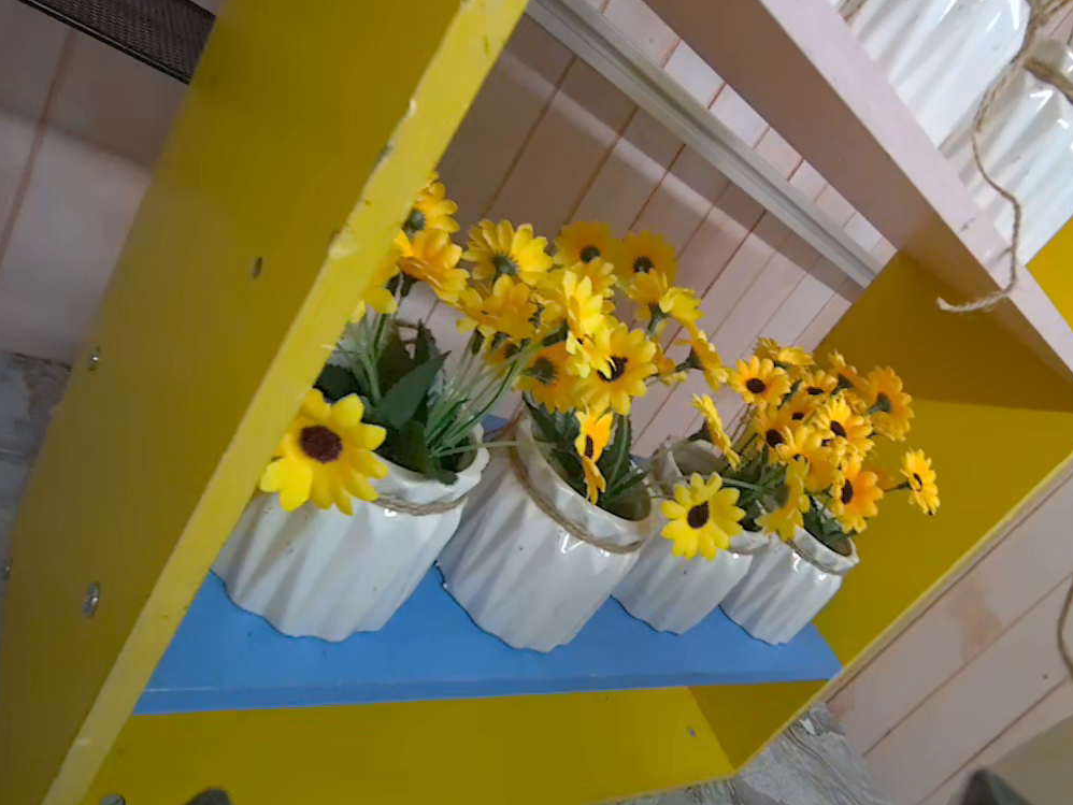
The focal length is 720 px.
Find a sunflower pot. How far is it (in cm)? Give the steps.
Location: (325, 570)
Endpoints: (225, 584), (455, 530)
Span in the image = √((455 − 225)² + (584 − 530)²) = 236 px
Actual span ≈ 8.4 cm
Depth = focal length × actual span ÷ span in the image = 720 × 8.4 ÷ 236 = 25.6 cm
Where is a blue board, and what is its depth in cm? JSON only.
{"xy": [231, 664], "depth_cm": 25.1}
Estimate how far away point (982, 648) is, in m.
0.797
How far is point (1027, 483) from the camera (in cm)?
49.4
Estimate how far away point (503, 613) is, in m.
0.333
